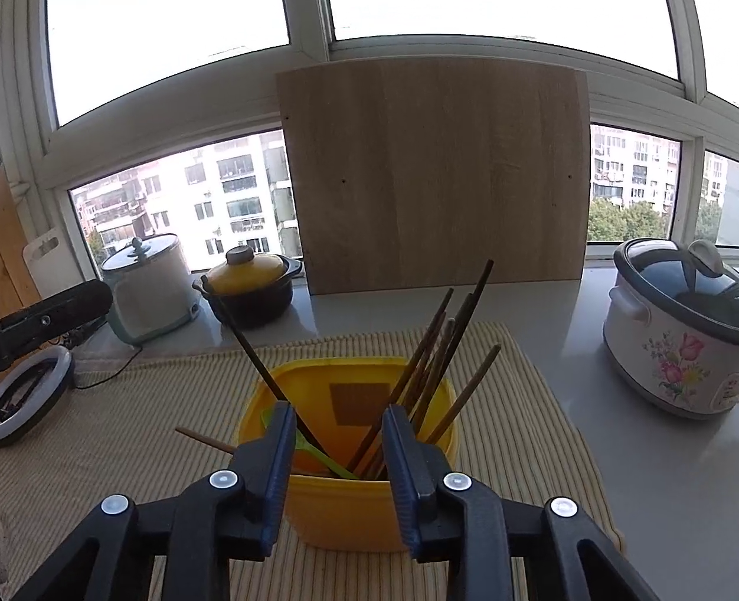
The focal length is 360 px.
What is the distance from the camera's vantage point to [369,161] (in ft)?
1.877

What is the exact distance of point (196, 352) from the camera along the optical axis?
53.3 cm

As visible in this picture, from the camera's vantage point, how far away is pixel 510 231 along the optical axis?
62.3 cm

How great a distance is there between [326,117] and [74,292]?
0.508 metres

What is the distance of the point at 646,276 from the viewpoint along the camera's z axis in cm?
34.0

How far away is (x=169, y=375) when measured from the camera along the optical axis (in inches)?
19.09

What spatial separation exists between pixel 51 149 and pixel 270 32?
22.05 inches

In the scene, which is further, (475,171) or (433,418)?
(475,171)

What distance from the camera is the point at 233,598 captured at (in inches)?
8.39

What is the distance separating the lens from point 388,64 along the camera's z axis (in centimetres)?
49.9

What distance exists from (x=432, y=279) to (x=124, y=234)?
713mm

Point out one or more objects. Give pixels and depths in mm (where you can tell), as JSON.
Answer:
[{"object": "rice cooker", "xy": [686, 330]}, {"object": "striped cloth", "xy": [520, 378], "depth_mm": 436}, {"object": "desk", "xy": [674, 467]}, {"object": "yellow-lidded pot", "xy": [252, 283], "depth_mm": 560}, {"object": "wooden board", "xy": [438, 171], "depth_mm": 579}, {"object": "chopsticks", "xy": [435, 355]}]

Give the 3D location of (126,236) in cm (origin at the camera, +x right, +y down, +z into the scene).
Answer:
(-57.9, -16.2, 72.4)

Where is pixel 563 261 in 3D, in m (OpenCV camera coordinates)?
(0.385, -0.080, 0.645)

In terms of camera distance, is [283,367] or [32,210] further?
[32,210]

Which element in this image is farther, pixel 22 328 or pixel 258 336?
pixel 258 336

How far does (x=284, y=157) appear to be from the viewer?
660 mm

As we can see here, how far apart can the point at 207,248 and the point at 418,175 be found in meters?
0.484
